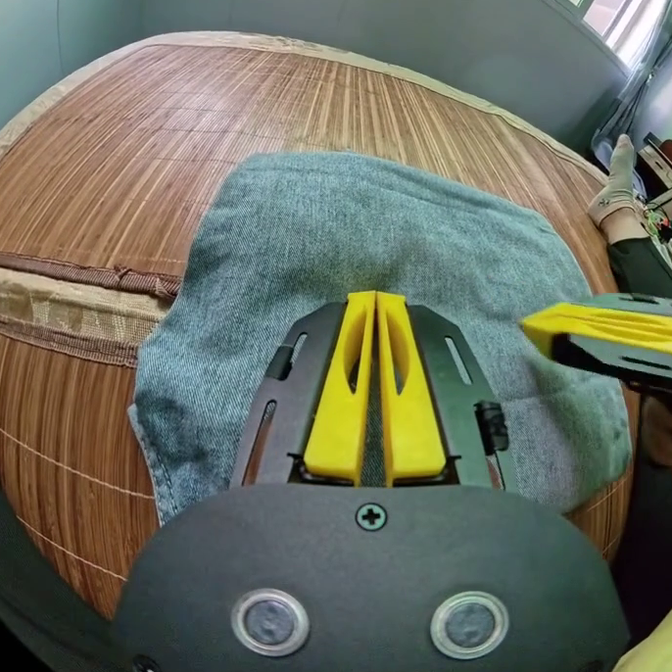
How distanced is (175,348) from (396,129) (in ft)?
1.336

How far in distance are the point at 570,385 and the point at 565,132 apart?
1854 millimetres

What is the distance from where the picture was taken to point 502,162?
38.1cm

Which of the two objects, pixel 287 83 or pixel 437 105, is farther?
pixel 437 105

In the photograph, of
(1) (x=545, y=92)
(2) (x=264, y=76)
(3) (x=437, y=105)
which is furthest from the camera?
(1) (x=545, y=92)

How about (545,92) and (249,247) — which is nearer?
(249,247)

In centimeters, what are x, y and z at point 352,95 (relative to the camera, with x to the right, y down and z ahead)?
(1.6, -40.6, 35.8)

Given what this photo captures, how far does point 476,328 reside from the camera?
0.173 meters

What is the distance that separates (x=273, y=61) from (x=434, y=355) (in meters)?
0.653

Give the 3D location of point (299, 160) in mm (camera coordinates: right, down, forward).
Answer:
(-32, -133, 185)

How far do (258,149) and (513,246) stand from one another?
281 millimetres

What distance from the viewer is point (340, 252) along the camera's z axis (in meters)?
0.159

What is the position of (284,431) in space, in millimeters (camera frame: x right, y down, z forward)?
(-14, 26, 73)

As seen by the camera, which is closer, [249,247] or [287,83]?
[249,247]

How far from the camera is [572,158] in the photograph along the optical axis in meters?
0.585

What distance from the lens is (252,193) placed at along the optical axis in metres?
0.160

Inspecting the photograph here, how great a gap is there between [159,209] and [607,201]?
780mm

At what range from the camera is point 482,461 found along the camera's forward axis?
0.200ft

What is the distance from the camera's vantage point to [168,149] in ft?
0.744

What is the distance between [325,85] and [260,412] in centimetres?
53.0

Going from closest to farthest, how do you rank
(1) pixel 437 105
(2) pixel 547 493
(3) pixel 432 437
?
(3) pixel 432 437 → (2) pixel 547 493 → (1) pixel 437 105

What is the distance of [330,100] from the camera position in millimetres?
333

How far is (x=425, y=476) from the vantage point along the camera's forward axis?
0.209 feet
